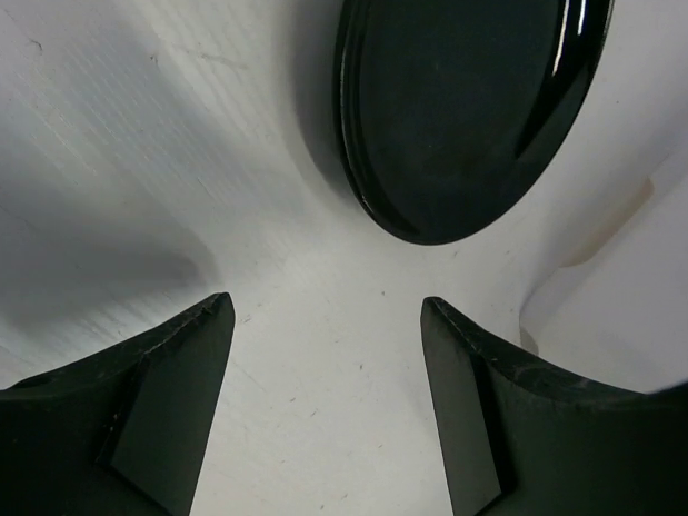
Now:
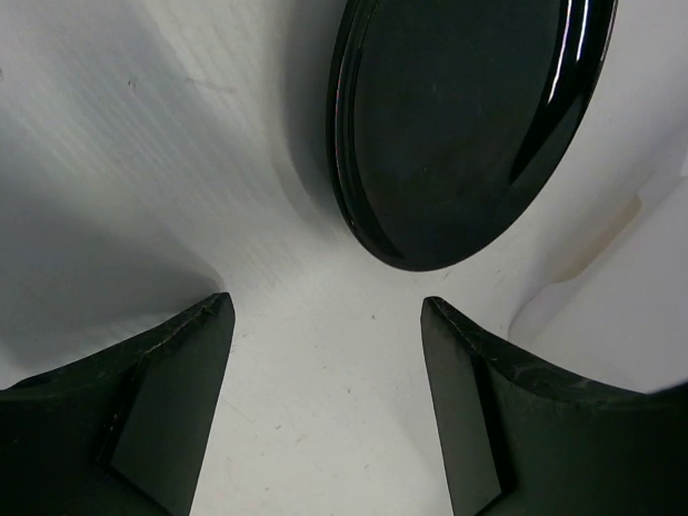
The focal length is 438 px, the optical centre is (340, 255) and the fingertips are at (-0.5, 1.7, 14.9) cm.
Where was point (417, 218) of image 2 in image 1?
[425, 192]
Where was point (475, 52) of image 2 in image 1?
[476, 30]
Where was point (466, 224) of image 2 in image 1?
[473, 198]
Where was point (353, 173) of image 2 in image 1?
[360, 148]
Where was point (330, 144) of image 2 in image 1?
[337, 121]
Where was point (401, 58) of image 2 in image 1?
[404, 38]
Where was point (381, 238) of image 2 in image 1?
[391, 211]
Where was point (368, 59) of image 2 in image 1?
[370, 41]
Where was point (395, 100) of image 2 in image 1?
[399, 78]
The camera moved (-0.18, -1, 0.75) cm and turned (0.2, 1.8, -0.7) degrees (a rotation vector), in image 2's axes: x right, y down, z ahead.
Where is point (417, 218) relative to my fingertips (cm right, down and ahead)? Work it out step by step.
Match in image 1: (425, 192)
Lens distortion: small
Corrected for the turn = (425, 192) rotated by (-0.2, -1.8, 0.7) degrees = (412, 195)
Parallax in y = 195 - 218 = -23 px
Pixels from centre = 195 - 255 = -60 px
Depth = (focal length × move down - pixels from centre × move ahead) / parallax = (438 × (-1) - (-60) × 0.75) / (-23) = (-438 - (-45)) / (-23) = -393 / (-23) = 17.1 cm
Right of the camera = (x - centre x) × depth / focal length = (417 - 340) × 17.1 / 438 = 3.0 cm
Down from the camera = (y - centre y) × depth / focal length = (218 - 255) × 17.1 / 438 = -1.4 cm
From the fingertips = (right, down, depth) - fingertips = (3.0, -1.4, 17.1) - (-0.5, 1.7, 14.9) = (3.5, -3.1, 2.2) cm
Between the fingers? no
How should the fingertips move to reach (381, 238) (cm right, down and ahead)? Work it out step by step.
Match in image 1: (391, 211)
Lens distortion: small
Corrected for the turn = (391, 211) rotated by (-0.2, -1.8, 0.7) degrees = (378, 213)
Parallax in y = 213 - 238 = -25 px
Pixels from centre = 213 - 255 = -42 px
Depth = (focal length × move down - pixels from centre × move ahead) / parallax = (438 × (-1) - (-42) × 0.75) / (-25) = (-438 - (-31.5)) / (-25) = -406.5 / (-25) = 16.3 cm
Right of the camera = (x - centre x) × depth / focal length = (381 - 340) × 16.3 / 438 = 1.5 cm
Down from the camera = (y - centre y) × depth / focal length = (238 - 255) × 16.3 / 438 = -0.6 cm
From the fingertips = (right, down, depth) - fingertips = (1.5, -0.6, 16.3) - (-0.5, 1.7, 14.9) = (2.0, -2.3, 1.4) cm
Between the fingers? no
